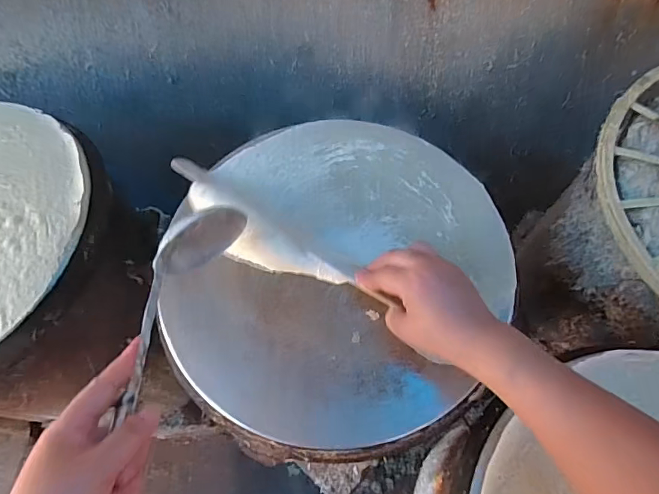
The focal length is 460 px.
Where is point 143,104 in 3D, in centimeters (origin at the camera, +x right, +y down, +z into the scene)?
(-33.8, -25.8, 82.7)

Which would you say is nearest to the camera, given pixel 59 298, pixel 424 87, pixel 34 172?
pixel 59 298

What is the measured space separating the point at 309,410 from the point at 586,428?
23.2 cm

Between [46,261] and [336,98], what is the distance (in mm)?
575

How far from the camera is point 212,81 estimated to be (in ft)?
2.645

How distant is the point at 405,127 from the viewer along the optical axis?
93.1 cm

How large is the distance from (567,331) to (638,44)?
19.09 inches

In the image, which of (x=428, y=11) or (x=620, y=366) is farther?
(x=428, y=11)

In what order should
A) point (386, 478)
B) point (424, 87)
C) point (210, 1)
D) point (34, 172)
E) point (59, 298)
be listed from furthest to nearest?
1. point (386, 478)
2. point (424, 87)
3. point (210, 1)
4. point (34, 172)
5. point (59, 298)

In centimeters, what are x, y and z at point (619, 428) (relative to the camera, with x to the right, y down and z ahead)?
(18.8, 11.8, 29.6)

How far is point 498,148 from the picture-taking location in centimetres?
98.4

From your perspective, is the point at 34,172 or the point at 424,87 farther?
the point at 424,87

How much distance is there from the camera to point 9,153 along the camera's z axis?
1.869 feet

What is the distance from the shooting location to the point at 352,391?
0.433 metres

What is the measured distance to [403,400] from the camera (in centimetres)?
42.5

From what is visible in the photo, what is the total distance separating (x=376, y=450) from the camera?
1.370 ft

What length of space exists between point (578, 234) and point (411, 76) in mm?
436

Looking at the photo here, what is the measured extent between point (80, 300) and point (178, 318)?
0.135 m

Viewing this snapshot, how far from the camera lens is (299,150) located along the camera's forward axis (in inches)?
22.11

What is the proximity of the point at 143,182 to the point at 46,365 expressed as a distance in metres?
0.494

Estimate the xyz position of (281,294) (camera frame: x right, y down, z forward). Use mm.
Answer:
(-49, 49, 473)

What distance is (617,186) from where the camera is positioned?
1.795 feet

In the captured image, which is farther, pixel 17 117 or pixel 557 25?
pixel 557 25
